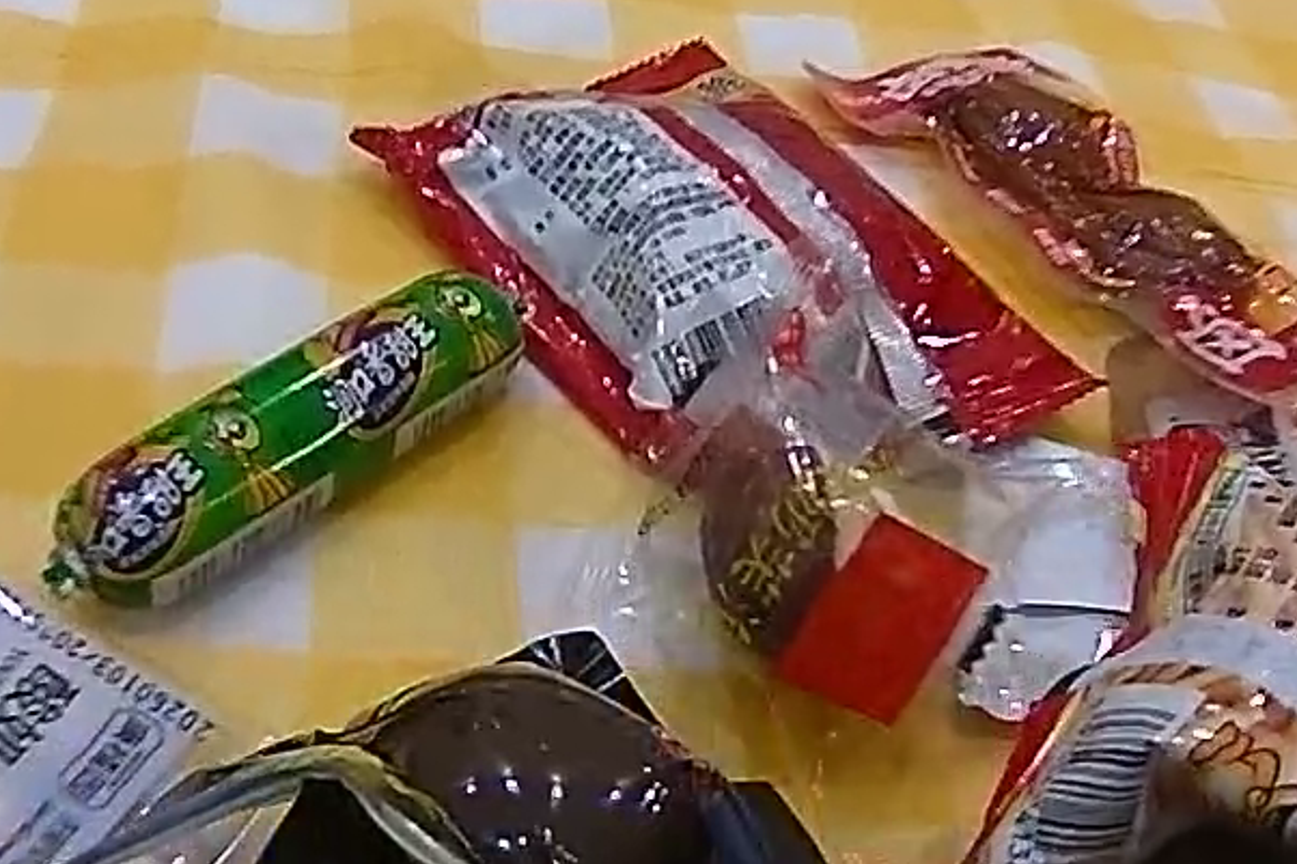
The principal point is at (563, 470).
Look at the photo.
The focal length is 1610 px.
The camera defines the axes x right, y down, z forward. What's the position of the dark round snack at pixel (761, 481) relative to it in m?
[0.029, 0.005, 0.229]
